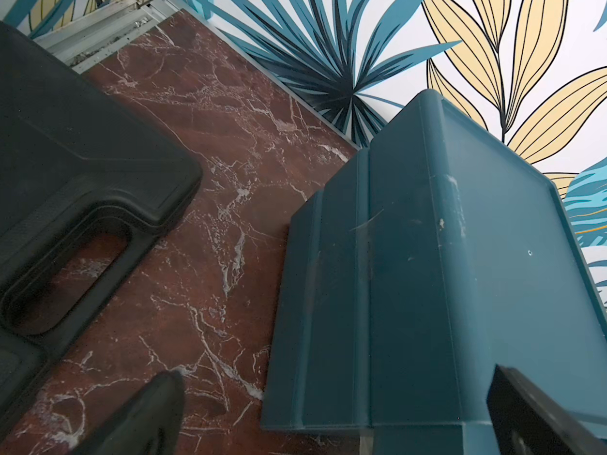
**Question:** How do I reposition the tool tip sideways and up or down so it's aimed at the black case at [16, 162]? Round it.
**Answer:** 21 cm to the left; 1 cm up.

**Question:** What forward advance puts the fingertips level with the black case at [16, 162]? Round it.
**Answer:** 14 cm.

